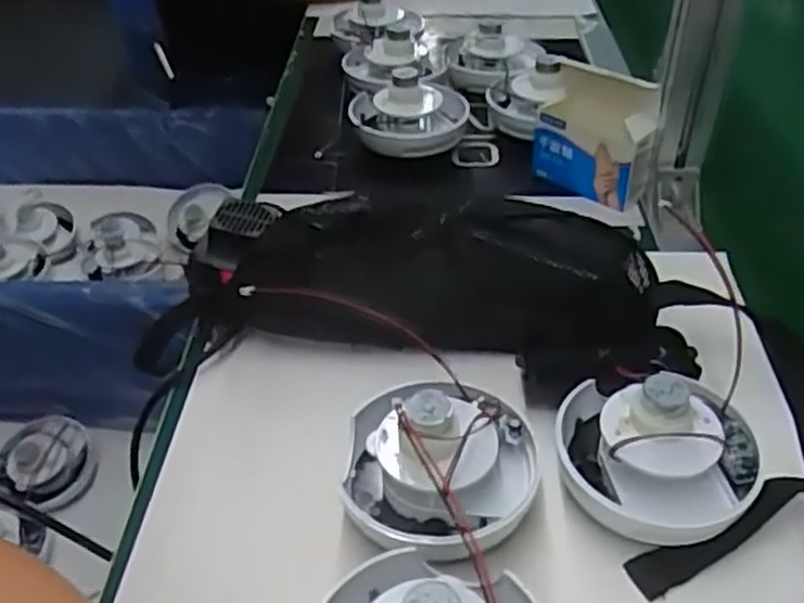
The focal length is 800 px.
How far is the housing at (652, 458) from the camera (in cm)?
43.4
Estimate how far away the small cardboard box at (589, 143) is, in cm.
68.5
